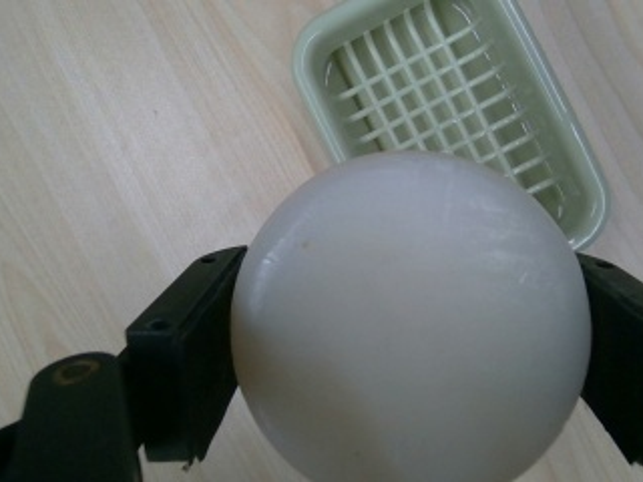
The camera sees the smooth white ball at pixel (x=412, y=322) at a depth of 70 mm.
From the viewpoint of this photo, the point at (x=211, y=278) is 83 mm away.
From the look of it, the pale green soap dish at pixel (x=453, y=91) is 170 mm from the camera.
The depth of the point at (x=394, y=402) is 72 mm.
In camera coordinates, the point at (x=41, y=169) has a depth of 217 mm.
Taking depth into account, the pale green soap dish at pixel (x=453, y=91) and the smooth white ball at pixel (x=412, y=322) are 129 mm apart.
Measured from the camera, the point at (x=346, y=91) is 176 mm away.
